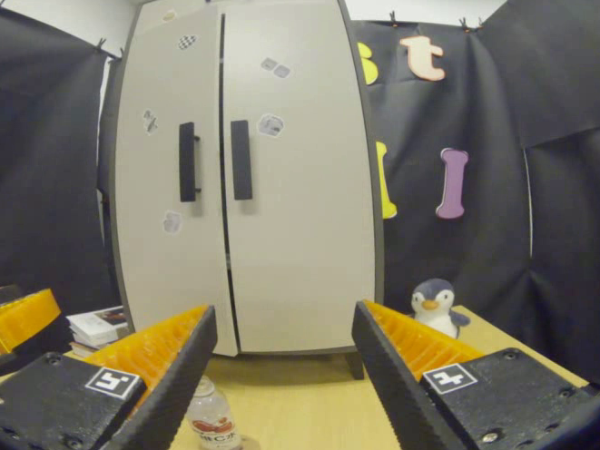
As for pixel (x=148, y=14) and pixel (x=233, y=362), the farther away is pixel (x=233, y=362).
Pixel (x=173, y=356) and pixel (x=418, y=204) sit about 109.6cm from each other.
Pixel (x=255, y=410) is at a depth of 52.4cm.
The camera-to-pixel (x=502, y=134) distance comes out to 95.1cm.
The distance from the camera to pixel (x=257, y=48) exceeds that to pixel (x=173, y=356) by 37.6cm.
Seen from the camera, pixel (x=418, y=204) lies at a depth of 105.9cm.
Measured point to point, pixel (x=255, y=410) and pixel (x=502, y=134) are 135.6cm apart.
